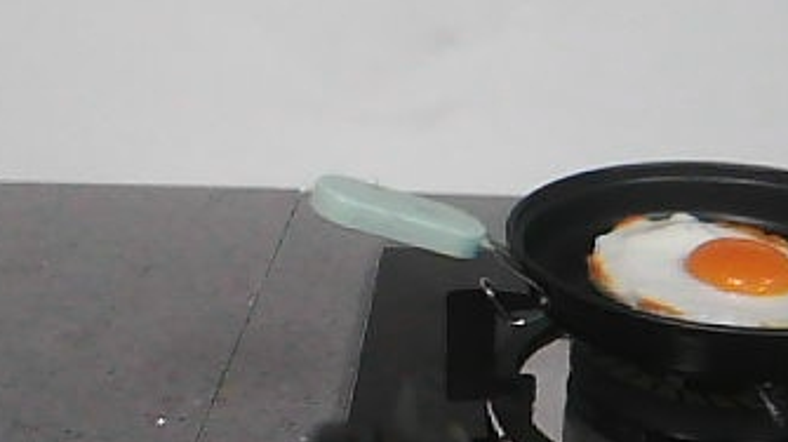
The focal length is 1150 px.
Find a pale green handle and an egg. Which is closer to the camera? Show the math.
Pale green handle: at (426, 224), depth ≈ 40.7 cm
Egg: at (683, 266), depth ≈ 45.2 cm
Compare the depths: 40.7 < 45.2
Closer to the camera: pale green handle
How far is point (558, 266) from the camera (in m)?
0.469
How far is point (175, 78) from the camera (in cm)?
72.9
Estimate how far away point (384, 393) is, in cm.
50.5
